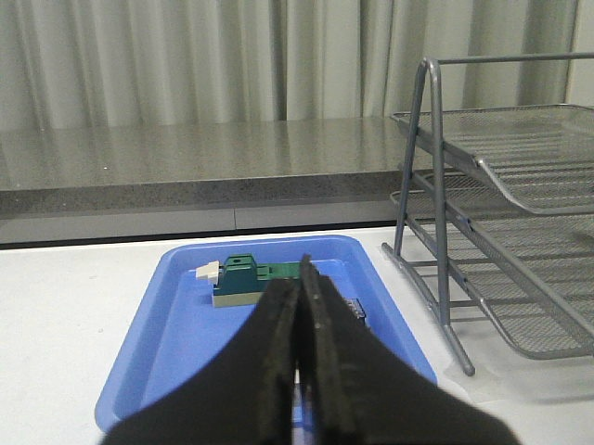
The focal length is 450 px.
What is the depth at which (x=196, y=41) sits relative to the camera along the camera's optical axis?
1151 millimetres

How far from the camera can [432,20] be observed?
1155 millimetres

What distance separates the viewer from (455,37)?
1147mm

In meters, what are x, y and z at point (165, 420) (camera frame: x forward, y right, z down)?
(0.062, -0.018, 0.029)

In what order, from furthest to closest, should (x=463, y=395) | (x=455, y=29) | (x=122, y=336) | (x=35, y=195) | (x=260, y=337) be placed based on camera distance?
(x=455, y=29), (x=35, y=195), (x=122, y=336), (x=463, y=395), (x=260, y=337)

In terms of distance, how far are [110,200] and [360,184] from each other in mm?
388

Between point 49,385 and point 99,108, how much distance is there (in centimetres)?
95.3

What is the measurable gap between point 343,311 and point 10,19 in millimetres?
1334

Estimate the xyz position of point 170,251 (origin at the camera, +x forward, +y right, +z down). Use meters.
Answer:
(0.604, -0.169, 0.066)

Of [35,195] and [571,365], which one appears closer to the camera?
[571,365]

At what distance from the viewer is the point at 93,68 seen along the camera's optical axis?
3.867ft

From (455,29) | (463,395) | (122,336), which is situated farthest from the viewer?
(455,29)

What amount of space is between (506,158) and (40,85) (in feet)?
3.72

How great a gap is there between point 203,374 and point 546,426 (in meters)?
0.38

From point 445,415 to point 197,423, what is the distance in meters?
0.03

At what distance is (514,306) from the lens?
1.616 ft

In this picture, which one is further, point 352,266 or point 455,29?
point 455,29

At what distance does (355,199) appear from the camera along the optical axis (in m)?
0.74

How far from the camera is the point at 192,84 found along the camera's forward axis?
3.950 ft

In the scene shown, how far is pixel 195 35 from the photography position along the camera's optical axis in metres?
1.15

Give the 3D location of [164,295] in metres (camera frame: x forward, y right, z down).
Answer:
(0.524, -0.153, 0.107)

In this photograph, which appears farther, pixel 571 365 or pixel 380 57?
pixel 380 57

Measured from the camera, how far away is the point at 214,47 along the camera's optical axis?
1.14 metres
